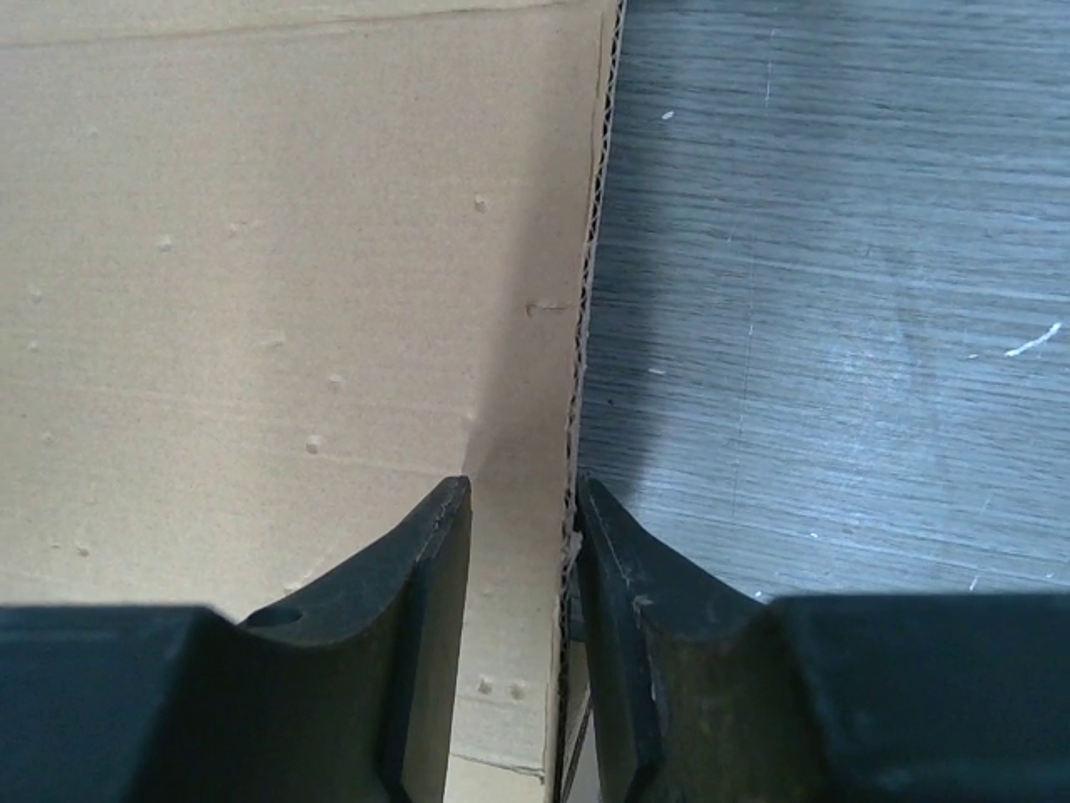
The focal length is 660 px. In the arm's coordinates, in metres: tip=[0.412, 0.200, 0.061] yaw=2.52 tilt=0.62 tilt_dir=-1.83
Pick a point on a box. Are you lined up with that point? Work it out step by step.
Box: pixel (298, 241)
Where the gripper would land, going straight down: (550, 435)
Error right in the picture ~ -0.077 m
Error up in the picture ~ 0.052 m
Picture right, in the arm's axes = (cos(yaw), sin(yaw)) = (cos(2.52), sin(2.52)) = (-0.813, 0.582)
Picture up, in the arm's axes = (-sin(yaw), cos(yaw)) = (-0.582, -0.813)
Move = error right * picture right + error up * picture up = -0.077 * (-0.813, 0.582) + 0.052 * (-0.582, -0.813) = (0.032, -0.087) m
Goal = tip + move = (0.412, 0.200) + (0.032, -0.087) = (0.444, 0.113) m
Length of the move = sqrt(0.032**2 + (-0.087)**2) = 0.093 m
Lined up (within 0.02 m)? 0.093 >= 0.02, so no
